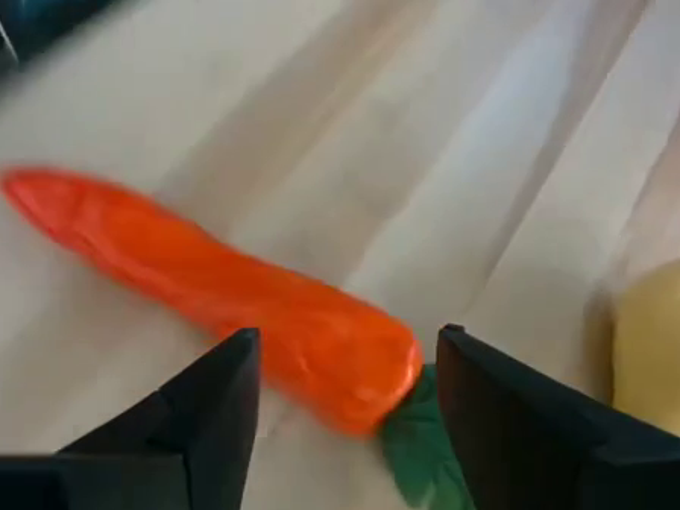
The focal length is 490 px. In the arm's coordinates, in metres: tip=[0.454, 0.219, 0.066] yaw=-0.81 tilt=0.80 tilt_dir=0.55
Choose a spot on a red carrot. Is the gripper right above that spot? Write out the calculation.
Red carrot: pixel (340, 351)
Spot straight below the gripper: (317, 395)
Offset right in the picture ≈ 0.004 m
Offset up in the picture ≈ 0.011 m
Picture right, in the arm's axes = (cos(yaw), sin(yaw)) = (cos(-0.81), sin(-0.81)) = (0.689, -0.724)
Picture up, in the arm's axes = (-sin(yaw), cos(yaw)) = (0.724, 0.689)
Move = offset right · picture right + offset up · picture up = 0.004 · (0.689, -0.724) + 0.011 · (0.724, 0.689) = (0.011, 0.005) m
Target = tip + move = (0.454, 0.219) + (0.011, 0.005) = (0.465, 0.224) m
Length of the move = √(0.011² + 0.005²) = 0.012 m
Lined up (within 0.02 m)? 0.012 < 0.02, so yes
